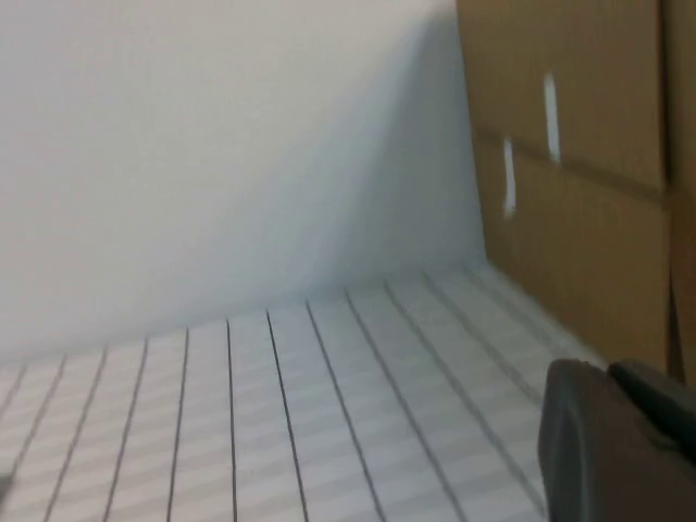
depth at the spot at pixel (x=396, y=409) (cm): 52.5
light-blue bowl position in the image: No light-blue bowl visible
